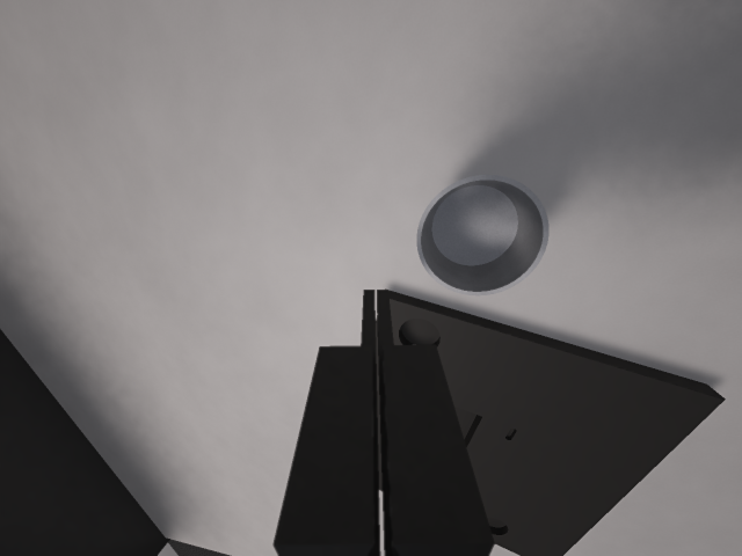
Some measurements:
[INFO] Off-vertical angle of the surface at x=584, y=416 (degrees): 90
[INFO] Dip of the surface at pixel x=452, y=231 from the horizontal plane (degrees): 0
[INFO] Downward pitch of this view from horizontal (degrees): 63
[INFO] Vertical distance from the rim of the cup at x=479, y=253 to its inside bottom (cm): 3.3
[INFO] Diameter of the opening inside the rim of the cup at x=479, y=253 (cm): 5.0
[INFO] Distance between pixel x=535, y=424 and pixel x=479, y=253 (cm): 12.5
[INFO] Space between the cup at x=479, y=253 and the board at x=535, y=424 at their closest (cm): 3.1
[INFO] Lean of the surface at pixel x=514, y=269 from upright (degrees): 3
